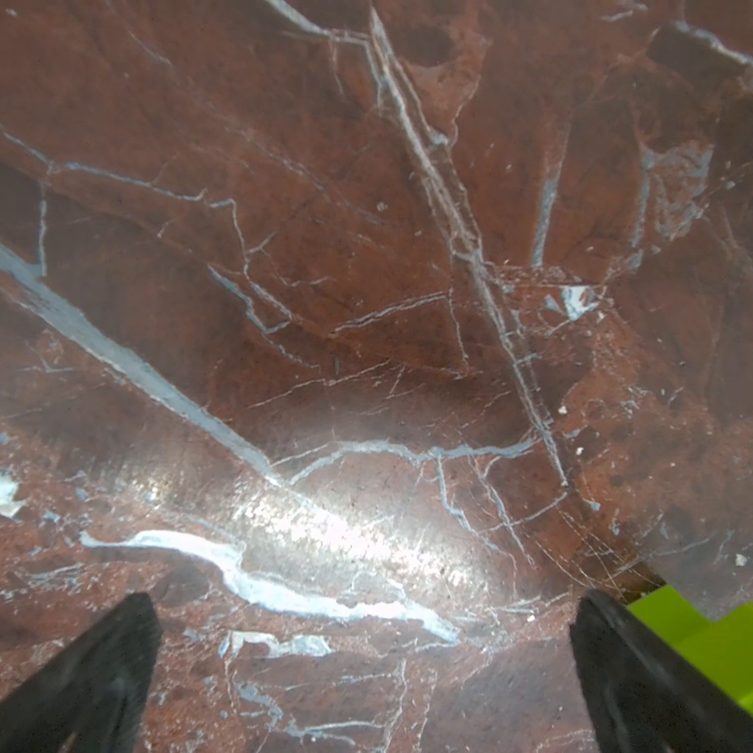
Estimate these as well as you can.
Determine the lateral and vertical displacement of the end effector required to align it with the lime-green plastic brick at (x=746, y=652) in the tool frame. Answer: It's 107 millimetres right and 31 millimetres down.
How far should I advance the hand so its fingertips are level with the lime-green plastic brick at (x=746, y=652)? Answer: Roughly 12 millimetres.
